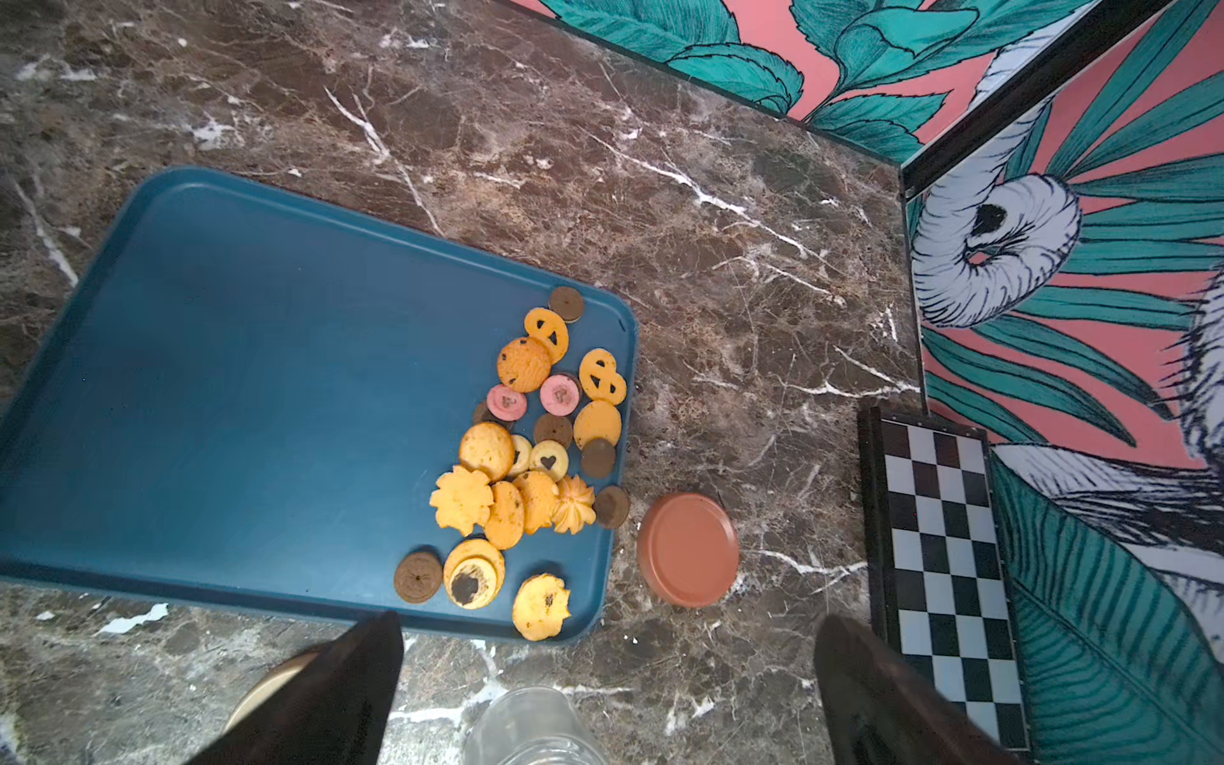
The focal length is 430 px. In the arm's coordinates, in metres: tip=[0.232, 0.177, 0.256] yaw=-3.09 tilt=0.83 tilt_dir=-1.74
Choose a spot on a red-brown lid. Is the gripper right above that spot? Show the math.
Red-brown lid: pixel (690, 549)
Spot straight below the gripper: (530, 580)
Error right in the picture ≈ 0.124 m
Error up in the picture ≈ 0.021 m
Picture right, in the arm's axes = (cos(yaw), sin(yaw)) = (cos(-3.09), sin(-3.09)) = (-0.999, -0.052)
Picture up, in the arm's axes = (-sin(yaw), cos(yaw)) = (0.052, -0.999)
Move = error right × picture right + error up × picture up = 0.124 × (-0.999, -0.052) + 0.021 × (0.052, -0.999) = (-0.123, -0.027) m
New position = tip + move = (0.232, 0.177) + (-0.123, -0.027) = (0.109, 0.150) m
Length of the move = √((-0.123)² + (-0.027)²) = 0.126 m
Lined up (within 0.02 m)? 0.126 ≥ 0.02, so no
